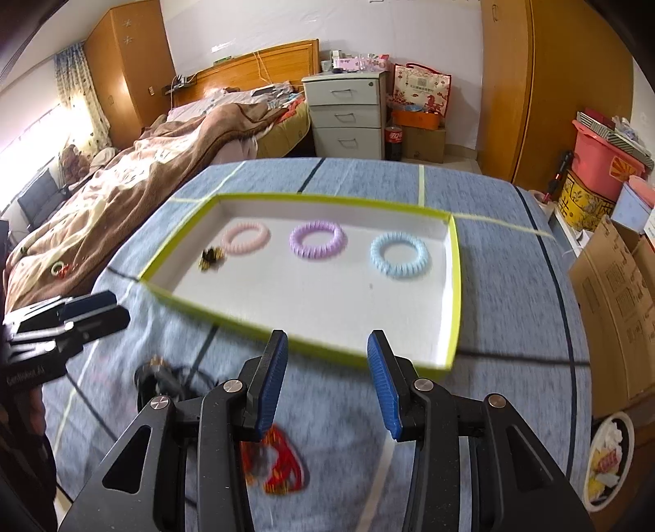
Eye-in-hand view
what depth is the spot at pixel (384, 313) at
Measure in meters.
Approx. 0.187 m

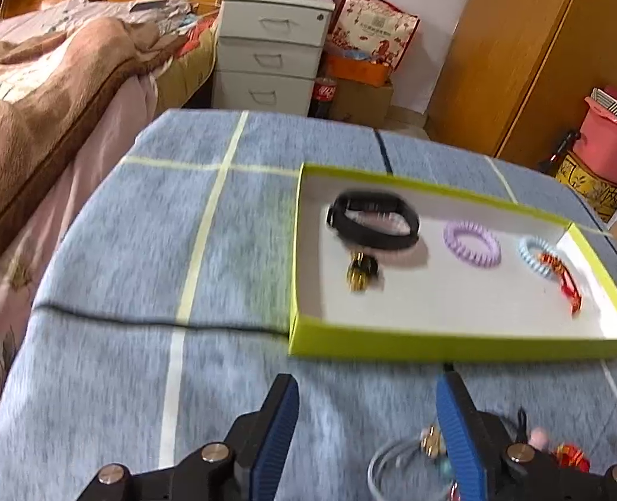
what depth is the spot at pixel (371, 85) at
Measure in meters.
Approx. 1.487 m

